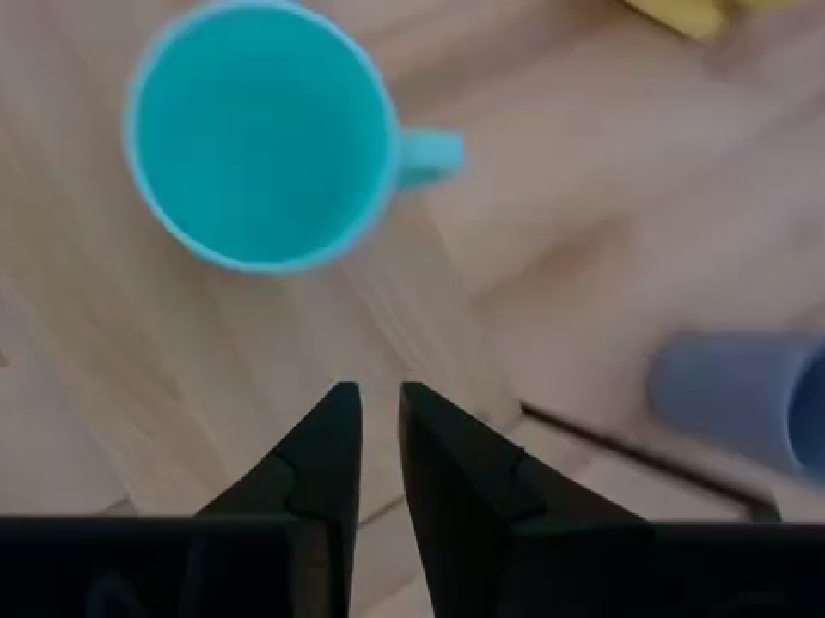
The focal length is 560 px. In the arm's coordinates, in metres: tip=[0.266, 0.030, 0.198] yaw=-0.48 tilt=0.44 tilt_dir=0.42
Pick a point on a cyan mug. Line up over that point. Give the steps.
Cyan mug: at (270, 153)
Going straight down, the gripper lands at: (256, 351)
Gap right in the picture: about 0.005 m
Gap up in the picture: about 0.093 m
Picture right, in the arm's axes = (cos(yaw), sin(yaw)) = (cos(-0.48), sin(-0.48)) = (0.887, -0.462)
Picture up, in the arm's axes = (-sin(yaw), cos(yaw)) = (0.462, 0.887)
Move = gap right * picture right + gap up * picture up = 0.005 * (0.887, -0.462) + 0.093 * (0.462, 0.887) = (0.047, 0.080) m
New position = tip + move = (0.266, 0.030) + (0.047, 0.080) = (0.313, 0.110) m
Distance to move = sqrt(0.047^2 + 0.080^2) = 0.093 m
Already lined up (within 0.02 m)? 0.093 >= 0.02, so no
